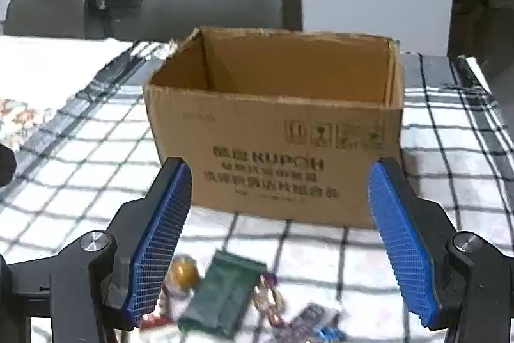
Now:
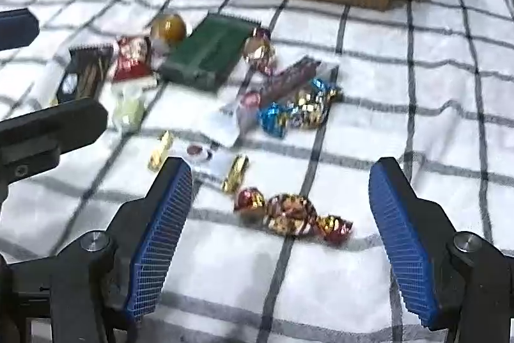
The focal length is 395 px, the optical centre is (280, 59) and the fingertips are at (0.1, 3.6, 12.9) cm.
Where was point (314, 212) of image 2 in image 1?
out of view
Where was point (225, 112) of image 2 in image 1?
out of view
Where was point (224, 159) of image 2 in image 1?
out of view
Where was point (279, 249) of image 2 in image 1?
out of view
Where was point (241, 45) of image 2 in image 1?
[250, 292]
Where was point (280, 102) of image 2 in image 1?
out of view
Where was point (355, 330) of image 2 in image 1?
out of view
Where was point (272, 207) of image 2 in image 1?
out of view
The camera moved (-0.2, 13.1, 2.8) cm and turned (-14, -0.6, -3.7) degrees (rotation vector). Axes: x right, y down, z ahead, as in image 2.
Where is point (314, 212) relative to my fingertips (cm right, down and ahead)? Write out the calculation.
In image 1: out of view, so can't triangulate
Depth ≈ 19.0 cm
Right of the camera ≈ 1.7 cm
Down from the camera ≈ 7.8 cm
From the fingertips = (right, down, depth) - fingertips = (1.7, 7.8, 19.0) - (0.1, 3.6, 12.9) = (1.6, 4.2, 6.1) cm
If I closed now, would that point be between the fingertips? no
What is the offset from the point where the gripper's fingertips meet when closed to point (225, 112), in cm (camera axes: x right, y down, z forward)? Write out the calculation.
In image 1: out of view, so can't triangulate
Depth ≈ 24.7 cm
Right of the camera = (x - centre x) × depth / focal length = (225 - 280) × 24.7 / 395 = -3.4 cm
Down from the camera = (y - centre y) × depth / focal length = (112 - 59) × 24.7 / 395 = 3.3 cm
From the fingertips = (right, down, depth) - fingertips = (-3.4, 3.3, 24.7) - (0.1, 3.6, 12.9) = (-3.5, -0.3, 11.8) cm
If I closed now, would that point be between the fingertips? no
